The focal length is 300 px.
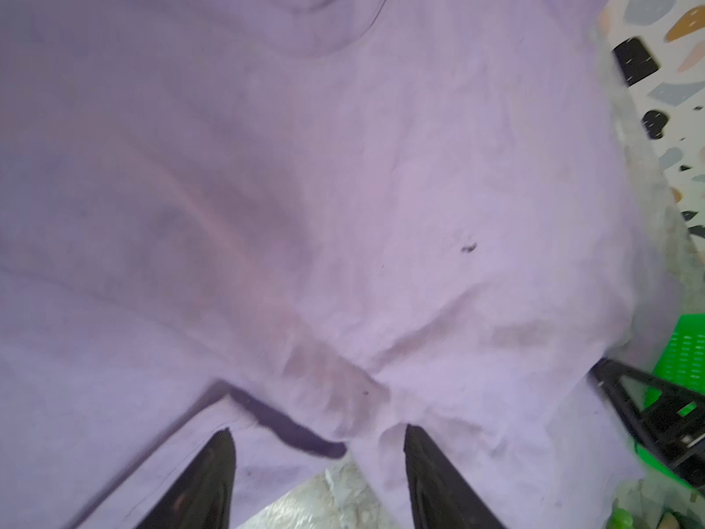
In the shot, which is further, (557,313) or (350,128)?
(557,313)

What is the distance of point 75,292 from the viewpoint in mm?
108

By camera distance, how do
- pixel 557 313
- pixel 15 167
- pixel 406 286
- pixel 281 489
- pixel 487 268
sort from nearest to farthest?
pixel 15 167
pixel 281 489
pixel 406 286
pixel 487 268
pixel 557 313

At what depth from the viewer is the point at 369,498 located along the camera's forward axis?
192 millimetres

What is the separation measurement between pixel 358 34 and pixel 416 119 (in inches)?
2.33

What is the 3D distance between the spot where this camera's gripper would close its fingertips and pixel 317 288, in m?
0.087

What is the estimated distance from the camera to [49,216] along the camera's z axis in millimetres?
104

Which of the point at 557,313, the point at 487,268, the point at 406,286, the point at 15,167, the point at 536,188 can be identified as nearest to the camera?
the point at 15,167

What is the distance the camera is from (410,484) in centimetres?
9.0

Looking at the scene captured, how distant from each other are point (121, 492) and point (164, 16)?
0.196 meters

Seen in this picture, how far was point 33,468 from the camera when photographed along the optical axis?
0.328ft

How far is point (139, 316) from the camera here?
0.395 ft

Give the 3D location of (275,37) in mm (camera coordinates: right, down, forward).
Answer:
(-40, -108, 153)

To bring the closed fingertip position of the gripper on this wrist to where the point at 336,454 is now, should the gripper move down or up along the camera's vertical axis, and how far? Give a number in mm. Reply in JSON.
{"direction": "down", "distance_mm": 54}

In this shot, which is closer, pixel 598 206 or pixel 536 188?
pixel 536 188

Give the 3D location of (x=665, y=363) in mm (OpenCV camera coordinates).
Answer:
(443, 133, 471)

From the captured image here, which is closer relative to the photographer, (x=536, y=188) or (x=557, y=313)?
(x=536, y=188)

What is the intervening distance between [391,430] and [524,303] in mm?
164

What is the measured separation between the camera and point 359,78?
0.181 m

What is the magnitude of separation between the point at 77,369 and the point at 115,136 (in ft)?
0.298

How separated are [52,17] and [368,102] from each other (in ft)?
0.480

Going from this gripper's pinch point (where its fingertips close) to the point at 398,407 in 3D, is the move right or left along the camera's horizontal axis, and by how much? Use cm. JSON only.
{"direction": "right", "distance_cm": 4.1}

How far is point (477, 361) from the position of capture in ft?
0.806

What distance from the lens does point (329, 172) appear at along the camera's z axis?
0.171 metres

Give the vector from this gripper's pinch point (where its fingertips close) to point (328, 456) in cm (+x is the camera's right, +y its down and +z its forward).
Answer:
(-0.4, 5.3, 8.2)

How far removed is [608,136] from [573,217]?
0.114 m

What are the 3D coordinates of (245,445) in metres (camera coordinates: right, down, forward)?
(-0.056, 0.089, 0.147)
